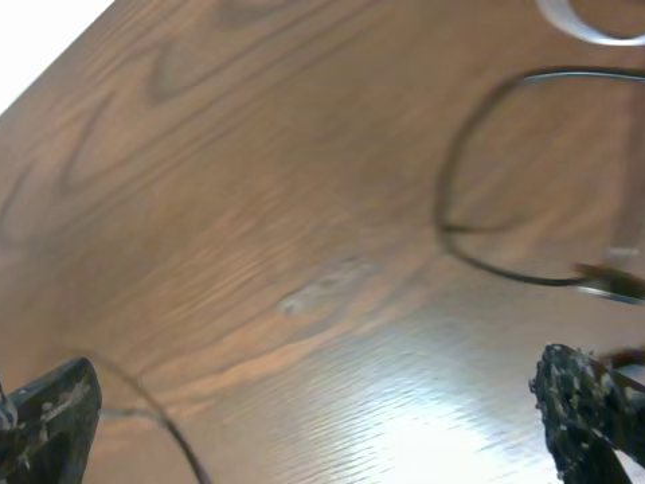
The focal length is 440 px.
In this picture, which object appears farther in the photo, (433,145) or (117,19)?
(117,19)

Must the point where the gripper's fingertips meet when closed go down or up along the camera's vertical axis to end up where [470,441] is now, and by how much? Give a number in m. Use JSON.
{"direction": "down", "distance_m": 0.110}

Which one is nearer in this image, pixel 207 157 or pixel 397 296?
pixel 397 296

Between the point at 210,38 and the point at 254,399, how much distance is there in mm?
303

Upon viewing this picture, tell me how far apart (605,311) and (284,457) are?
10.50 inches

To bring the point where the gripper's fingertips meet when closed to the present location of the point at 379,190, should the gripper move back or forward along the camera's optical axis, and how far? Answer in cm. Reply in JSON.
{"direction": "forward", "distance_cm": 22.7}

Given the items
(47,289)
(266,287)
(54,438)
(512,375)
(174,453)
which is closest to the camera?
(54,438)

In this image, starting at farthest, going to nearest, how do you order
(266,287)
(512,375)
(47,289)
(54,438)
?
(47,289) > (266,287) > (512,375) > (54,438)

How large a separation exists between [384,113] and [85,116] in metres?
0.278

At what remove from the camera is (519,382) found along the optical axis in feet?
1.004

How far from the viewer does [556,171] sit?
0.943 feet

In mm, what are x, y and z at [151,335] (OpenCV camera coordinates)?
(-158, 86, 395)

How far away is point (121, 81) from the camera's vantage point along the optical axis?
0.380 meters

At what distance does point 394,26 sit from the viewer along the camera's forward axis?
1.011ft

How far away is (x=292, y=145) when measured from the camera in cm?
33.8

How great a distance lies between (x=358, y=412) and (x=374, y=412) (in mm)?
13

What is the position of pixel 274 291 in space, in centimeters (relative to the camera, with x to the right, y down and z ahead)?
(-3.9, 4.0, 35.4)

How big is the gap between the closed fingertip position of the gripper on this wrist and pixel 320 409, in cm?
27.6

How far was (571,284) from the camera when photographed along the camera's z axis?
29.1 centimetres

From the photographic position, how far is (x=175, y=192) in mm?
373

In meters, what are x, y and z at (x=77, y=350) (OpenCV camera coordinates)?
(-0.245, 0.108, 0.423)

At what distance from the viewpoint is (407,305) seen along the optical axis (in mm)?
324

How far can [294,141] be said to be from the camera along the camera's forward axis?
337 millimetres

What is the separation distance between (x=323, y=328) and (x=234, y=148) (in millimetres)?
162

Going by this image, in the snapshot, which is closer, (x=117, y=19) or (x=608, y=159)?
(x=608, y=159)

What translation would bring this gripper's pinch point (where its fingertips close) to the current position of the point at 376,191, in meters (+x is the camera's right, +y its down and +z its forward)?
(0.044, -0.071, 0.228)

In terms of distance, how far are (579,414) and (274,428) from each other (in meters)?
0.323
